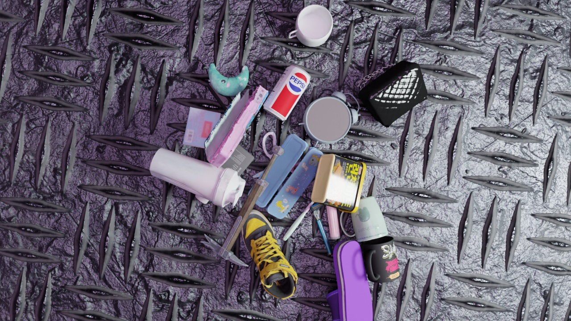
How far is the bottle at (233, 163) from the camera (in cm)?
105.5
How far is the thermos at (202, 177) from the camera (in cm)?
98.6
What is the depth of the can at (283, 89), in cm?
104.4
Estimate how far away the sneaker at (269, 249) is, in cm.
102.7
